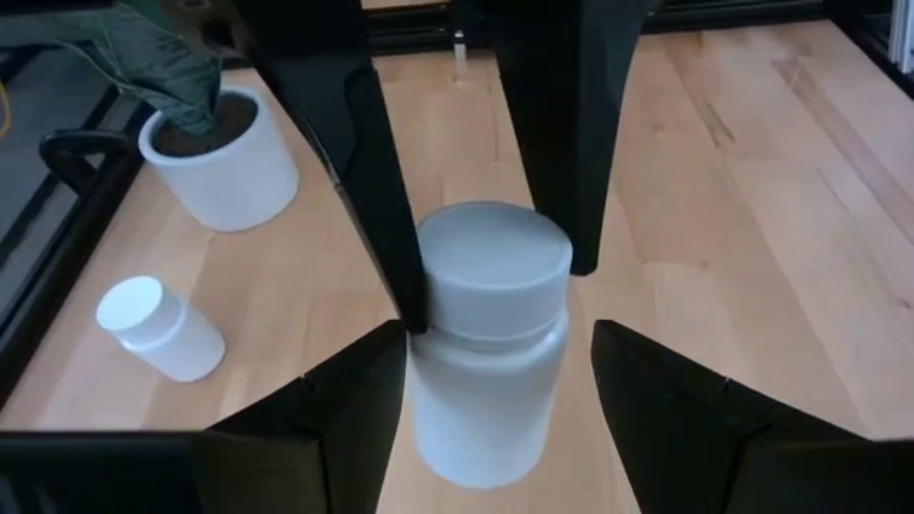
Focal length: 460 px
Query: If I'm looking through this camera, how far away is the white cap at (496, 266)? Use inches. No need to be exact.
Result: That's 4 inches.
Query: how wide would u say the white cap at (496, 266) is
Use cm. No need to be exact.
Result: My estimate is 3 centimeters.
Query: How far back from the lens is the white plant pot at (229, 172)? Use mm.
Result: Somewhere near 327 millimeters.
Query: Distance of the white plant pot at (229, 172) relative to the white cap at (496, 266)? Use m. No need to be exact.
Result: Straight line: 0.30 meters.
